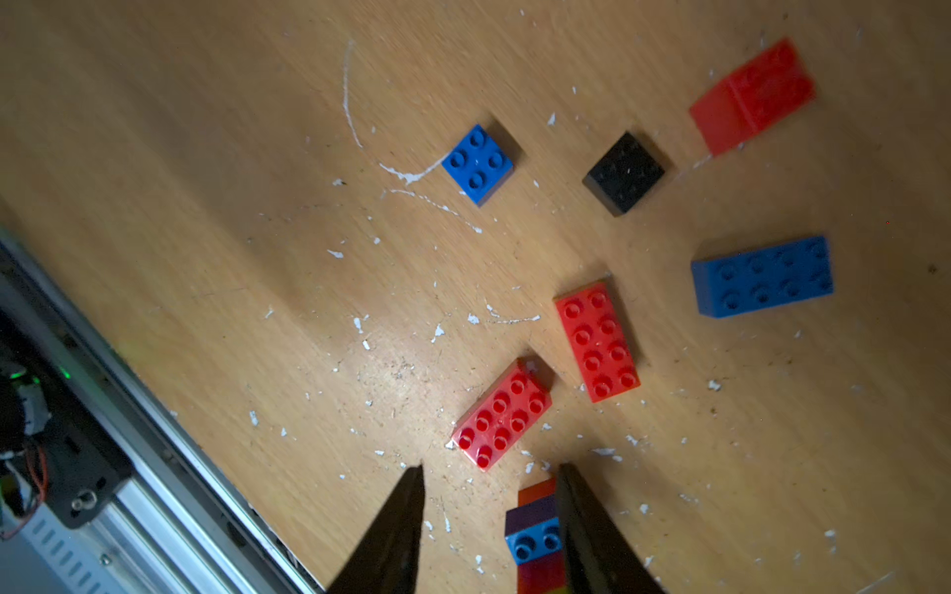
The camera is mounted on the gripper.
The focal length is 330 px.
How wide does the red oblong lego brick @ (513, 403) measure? About 33 millimeters across.
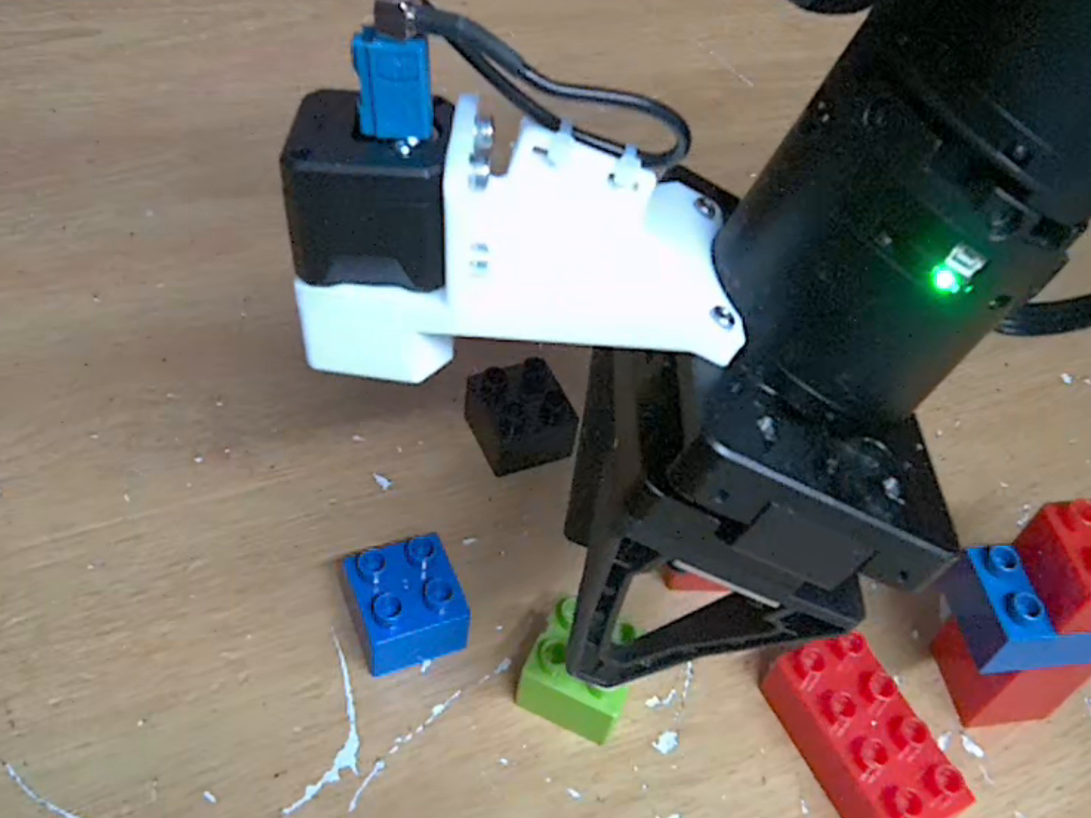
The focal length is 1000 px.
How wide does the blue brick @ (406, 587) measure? About 33 millimeters across.
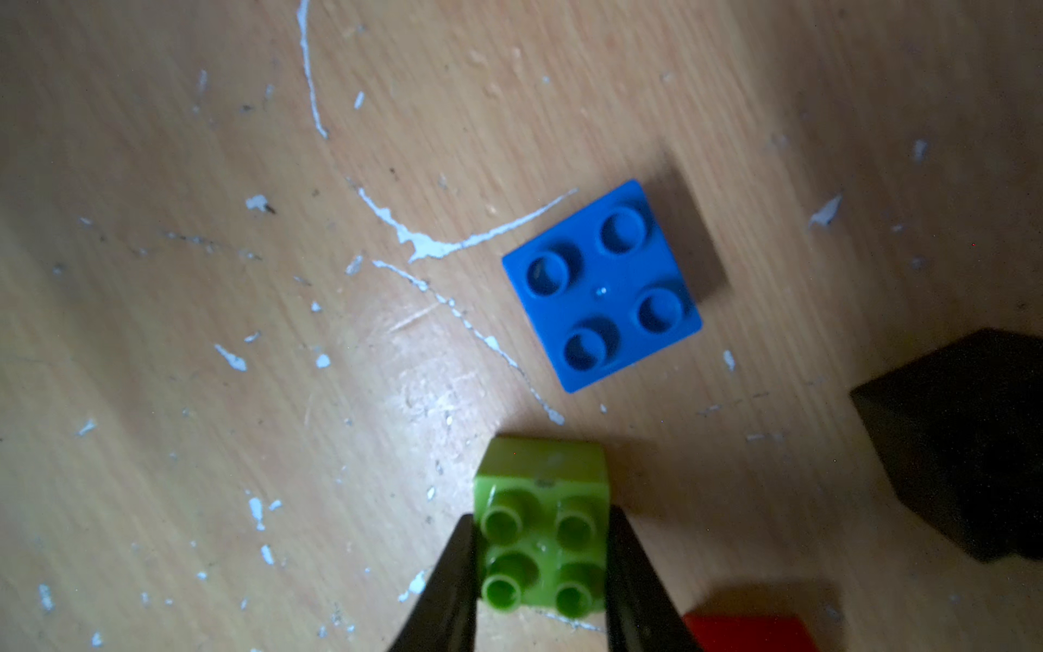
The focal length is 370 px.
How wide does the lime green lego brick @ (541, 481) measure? About 29 millimeters across.
